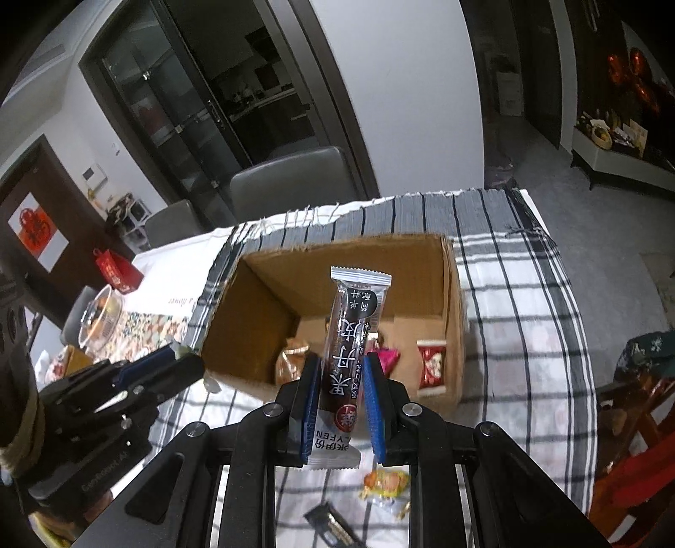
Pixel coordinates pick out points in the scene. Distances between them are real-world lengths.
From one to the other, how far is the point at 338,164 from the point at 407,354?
452mm

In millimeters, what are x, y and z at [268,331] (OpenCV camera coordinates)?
(-99, 56, 342)

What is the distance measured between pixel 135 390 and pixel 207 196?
201.1 cm

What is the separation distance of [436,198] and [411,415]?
49.0cm

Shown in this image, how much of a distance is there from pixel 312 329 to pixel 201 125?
1.597 metres

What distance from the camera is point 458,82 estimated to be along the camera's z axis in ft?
2.528

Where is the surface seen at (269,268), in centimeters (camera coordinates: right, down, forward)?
(-8.6, -2.7, 30.3)

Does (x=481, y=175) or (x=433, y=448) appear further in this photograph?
(x=481, y=175)

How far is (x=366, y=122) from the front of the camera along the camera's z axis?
1052 millimetres

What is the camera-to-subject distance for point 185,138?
1.281m

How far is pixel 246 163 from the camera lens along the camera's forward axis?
1435 mm

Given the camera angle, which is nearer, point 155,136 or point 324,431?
point 324,431

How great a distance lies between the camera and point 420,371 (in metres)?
0.290

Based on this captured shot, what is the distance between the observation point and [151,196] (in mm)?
1589

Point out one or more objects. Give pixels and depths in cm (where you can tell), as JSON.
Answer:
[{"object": "black packet", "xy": [329, 523]}, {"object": "orange-yellow sweet", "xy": [386, 485], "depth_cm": 21.7}, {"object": "long dark snack bar", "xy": [352, 350], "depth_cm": 12.1}]

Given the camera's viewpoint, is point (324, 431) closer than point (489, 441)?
No

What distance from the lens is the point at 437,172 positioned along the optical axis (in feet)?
3.938

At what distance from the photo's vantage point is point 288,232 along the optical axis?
56.6 centimetres
